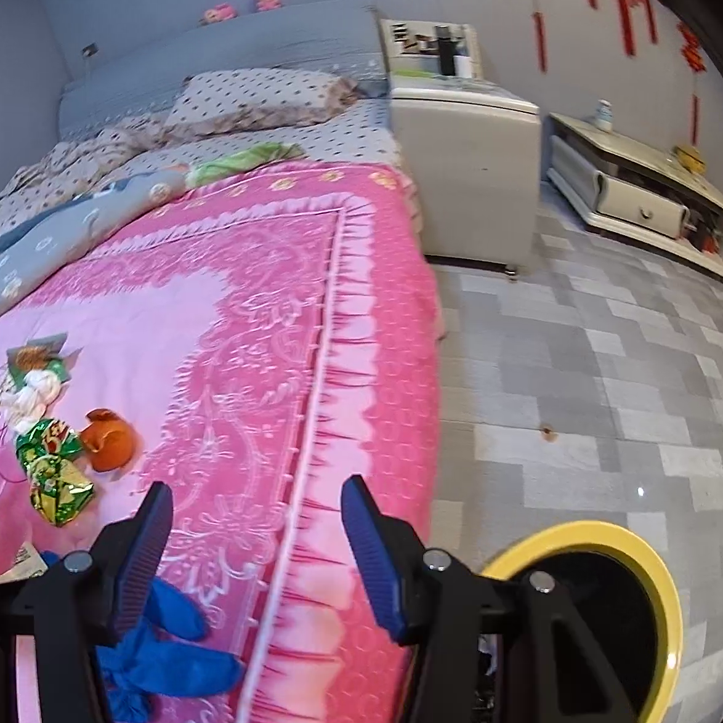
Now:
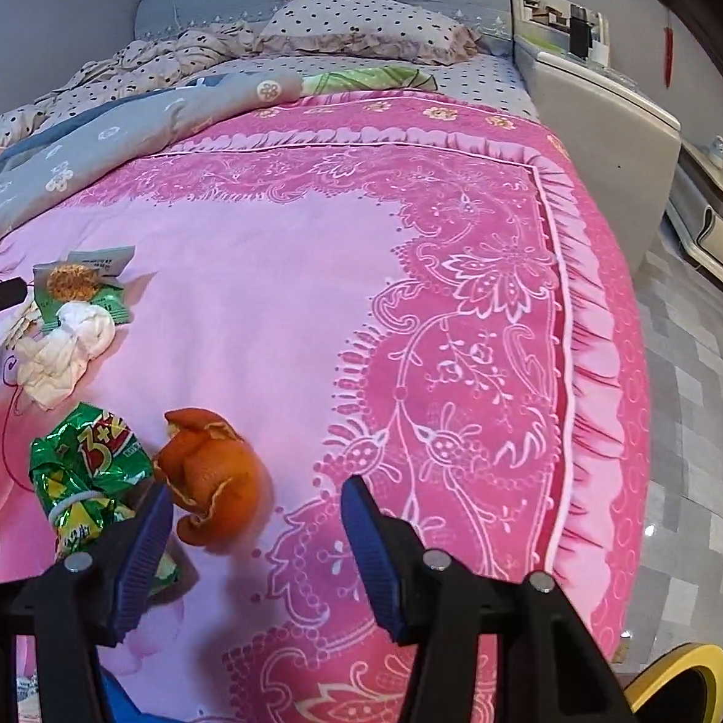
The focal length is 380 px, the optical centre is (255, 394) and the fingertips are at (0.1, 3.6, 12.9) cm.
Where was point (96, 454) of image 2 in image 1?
[52, 443]
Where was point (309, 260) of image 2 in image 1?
[168, 321]
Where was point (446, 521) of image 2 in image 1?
[228, 437]
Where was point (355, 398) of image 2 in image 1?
[184, 390]
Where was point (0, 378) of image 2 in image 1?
out of view
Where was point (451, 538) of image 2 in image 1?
[231, 444]
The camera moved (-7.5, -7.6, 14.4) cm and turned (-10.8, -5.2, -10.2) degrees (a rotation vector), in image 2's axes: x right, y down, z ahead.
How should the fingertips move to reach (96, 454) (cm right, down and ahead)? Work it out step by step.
In image 1: (52, 443)
Lens distortion: large, but it mostly cancels out here
Corrected for the turn = (52, 443) rotated by (10.8, 5.2, 10.2) degrees = (95, 339)
Disparity in y = 339 − 454 = -115 px
Pixels from centre = 339 − 394 = -55 px
Depth = (focal length × move down − pixels from centre × move ahead) / disparity = (380 × (-7.6) − (-55) × 14.4) / (-115) = (-2888 − (-792)) / (-115) = -2096 / (-115) = 18.2 cm
Right of the camera ≈ -8.2 cm
Down from the camera ≈ 3.1 cm
Offset = (right, down, depth) − fingertips = (-8.2, 3.1, 18.2) − (0.1, 3.6, 12.9) = (-8.3, -0.5, 5.3) cm
Between the fingers? no
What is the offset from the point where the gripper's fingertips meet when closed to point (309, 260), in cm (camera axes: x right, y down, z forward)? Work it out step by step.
In image 1: (168, 321)
Lens distortion: too large to triangulate
Depth ≈ 24.6 cm
Right of the camera ≈ 3.7 cm
Down from the camera ≈ -9.2 cm
Offset = (right, down, depth) − fingertips = (3.7, -9.2, 24.6) − (0.1, 3.6, 12.9) = (3.6, -12.8, 11.7) cm
Between the fingers? no
